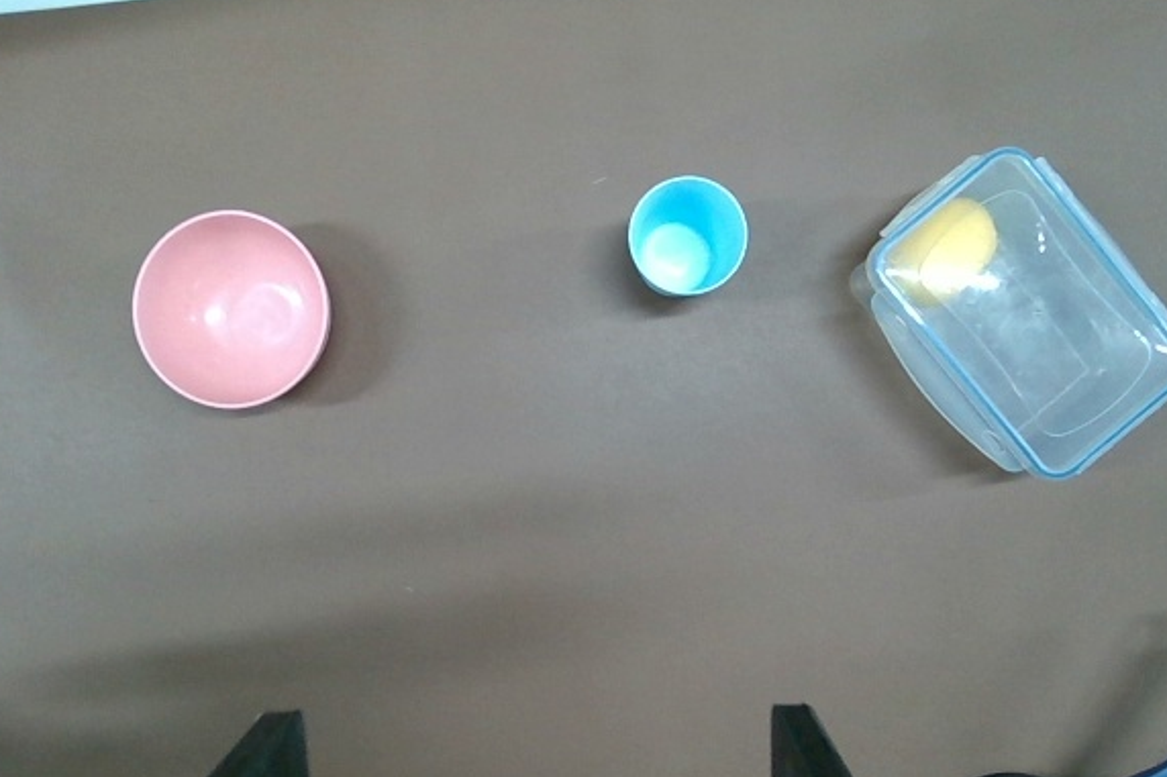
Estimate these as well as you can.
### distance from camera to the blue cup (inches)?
Depth: 22.9 in.

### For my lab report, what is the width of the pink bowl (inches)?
Close to 5.1 in.

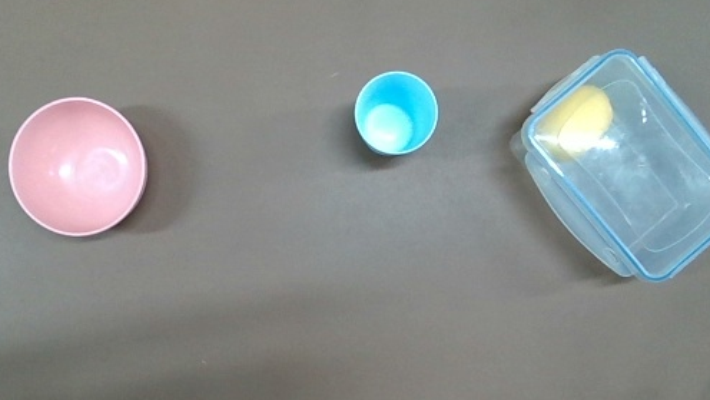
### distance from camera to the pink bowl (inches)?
Depth: 22.6 in.

